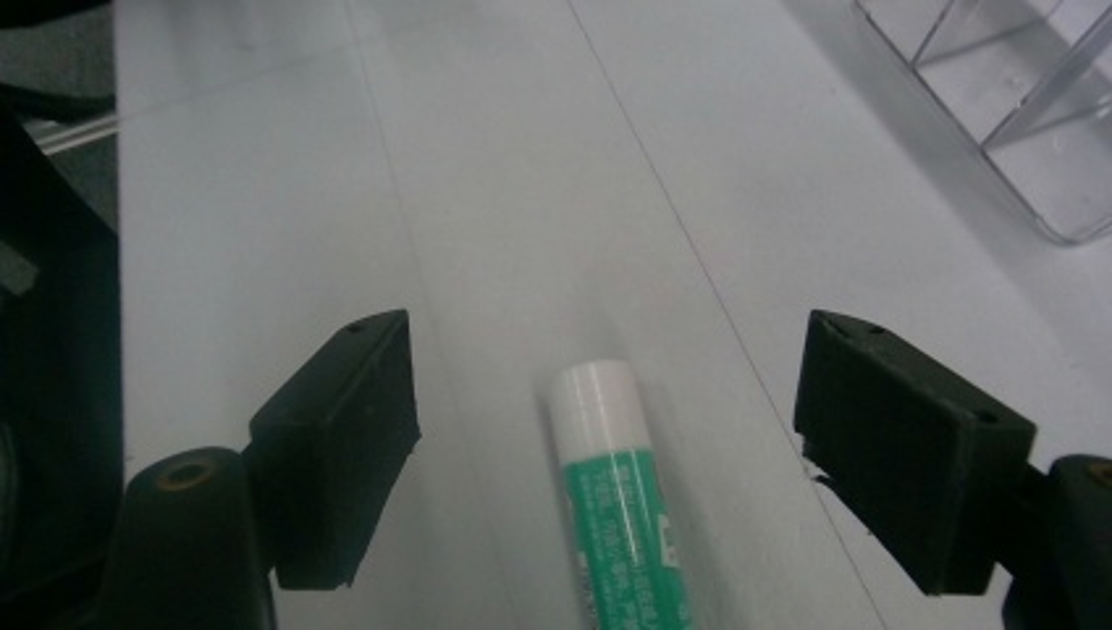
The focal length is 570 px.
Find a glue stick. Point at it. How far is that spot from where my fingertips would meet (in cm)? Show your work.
Where the fingertips would meet: pixel (600, 347), depth ≈ 11.2 cm
Glue stick: pixel (617, 494), depth ≈ 14.2 cm
Forward = object depth − fingertip depth = 14.2 − 11.2 = 3.0 cm
Right of the fingertips ≈ 0.7 cm
Down from the fingertips ≈ 3.8 cm
Total distance = √(forward² + right² + down²) = √(3.0² + 0.7² + 3.8²) = 4.9 cm
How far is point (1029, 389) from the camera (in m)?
0.167
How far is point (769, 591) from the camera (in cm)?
15.4
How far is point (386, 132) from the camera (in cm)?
22.5
